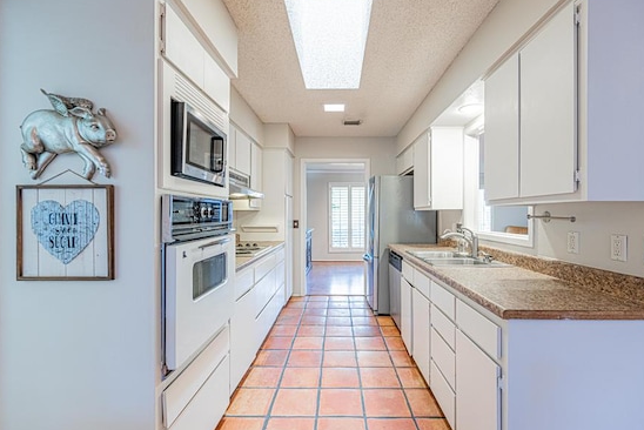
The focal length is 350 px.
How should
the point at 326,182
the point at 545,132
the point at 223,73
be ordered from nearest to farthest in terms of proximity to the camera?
the point at 545,132
the point at 223,73
the point at 326,182

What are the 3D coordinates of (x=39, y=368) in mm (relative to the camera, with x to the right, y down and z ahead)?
(-1090, 593, 1381)

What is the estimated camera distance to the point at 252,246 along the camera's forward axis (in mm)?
3977

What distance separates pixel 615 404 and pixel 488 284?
612mm

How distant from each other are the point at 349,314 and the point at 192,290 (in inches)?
118

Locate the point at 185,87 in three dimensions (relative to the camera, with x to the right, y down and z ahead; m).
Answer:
(-0.61, -0.57, 1.59)

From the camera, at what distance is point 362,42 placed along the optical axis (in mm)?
2484

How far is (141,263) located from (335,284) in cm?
492

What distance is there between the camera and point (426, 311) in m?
2.41

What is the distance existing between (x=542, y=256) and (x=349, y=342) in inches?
76.6

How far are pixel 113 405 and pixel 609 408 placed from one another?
1.85 meters

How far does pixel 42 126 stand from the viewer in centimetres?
132

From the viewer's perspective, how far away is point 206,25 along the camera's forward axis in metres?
1.74

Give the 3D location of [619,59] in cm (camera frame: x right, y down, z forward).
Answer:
(108, -57, 125)

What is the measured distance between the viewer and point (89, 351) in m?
1.37

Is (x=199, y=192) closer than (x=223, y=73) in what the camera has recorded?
Yes

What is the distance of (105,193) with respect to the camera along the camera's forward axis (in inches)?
53.0

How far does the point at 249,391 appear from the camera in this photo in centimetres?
243

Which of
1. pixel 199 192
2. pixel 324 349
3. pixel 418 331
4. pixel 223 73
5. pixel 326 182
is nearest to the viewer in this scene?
pixel 199 192

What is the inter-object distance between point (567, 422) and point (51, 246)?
204 cm

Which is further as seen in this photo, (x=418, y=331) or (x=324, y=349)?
(x=324, y=349)

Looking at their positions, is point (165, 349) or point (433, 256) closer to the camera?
point (165, 349)

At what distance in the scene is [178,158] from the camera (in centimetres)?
147
